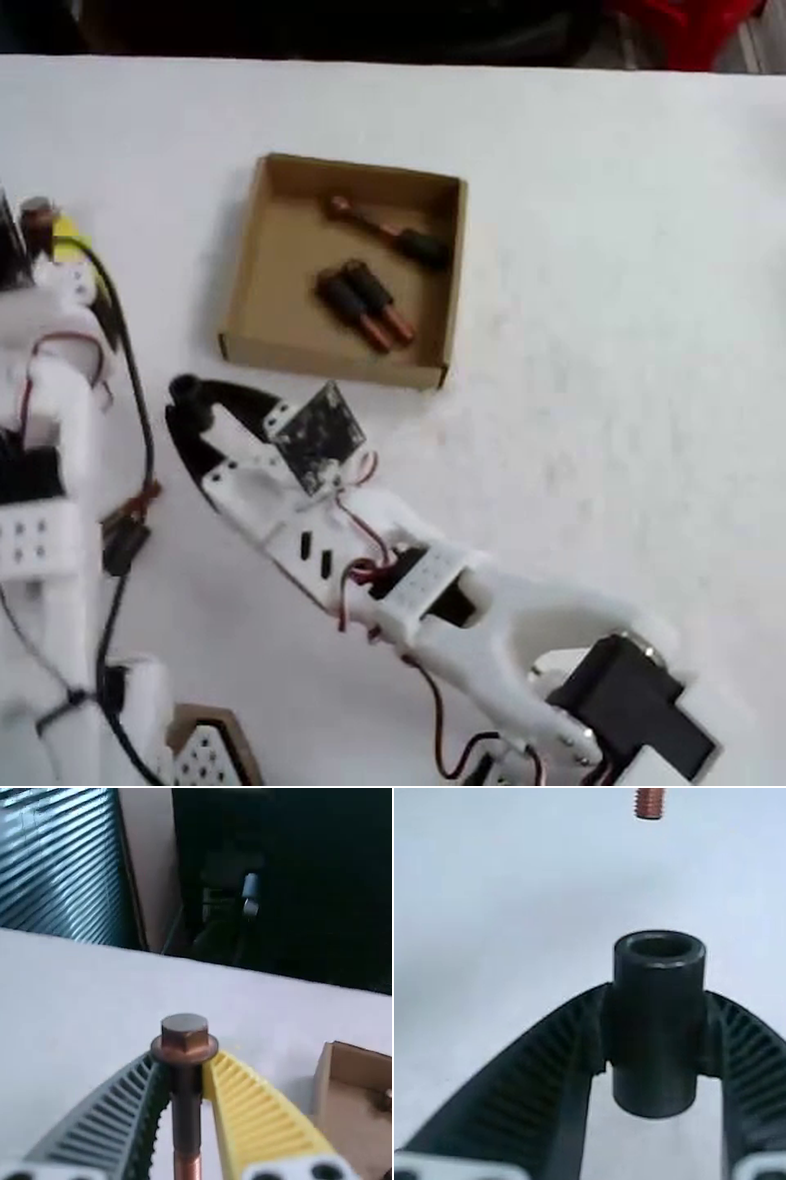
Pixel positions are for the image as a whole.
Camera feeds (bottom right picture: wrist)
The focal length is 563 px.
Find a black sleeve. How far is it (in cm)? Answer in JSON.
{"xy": [658, 971], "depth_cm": 11.5}
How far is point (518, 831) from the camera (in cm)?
43.1
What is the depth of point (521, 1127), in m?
0.088
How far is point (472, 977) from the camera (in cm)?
29.0
